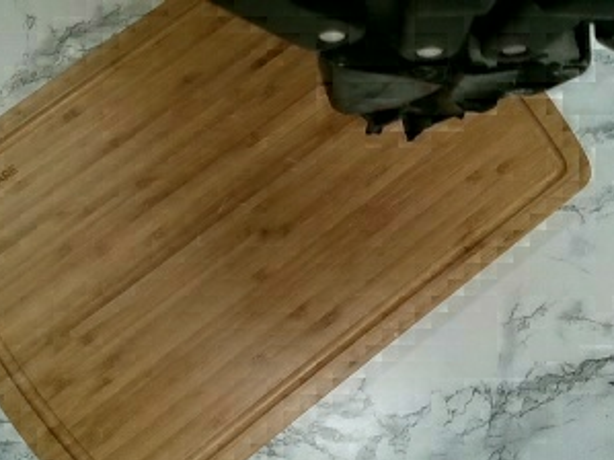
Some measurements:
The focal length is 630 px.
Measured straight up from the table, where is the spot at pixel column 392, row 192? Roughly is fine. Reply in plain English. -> Its height is 2 centimeters.
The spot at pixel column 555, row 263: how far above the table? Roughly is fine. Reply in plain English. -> Its height is 0 centimeters.
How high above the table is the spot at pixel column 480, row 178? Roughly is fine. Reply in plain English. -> It's 2 centimeters up.
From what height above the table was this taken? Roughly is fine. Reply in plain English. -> The camera is at 43 centimeters.
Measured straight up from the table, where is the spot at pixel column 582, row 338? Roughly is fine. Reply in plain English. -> It's 0 centimeters up.
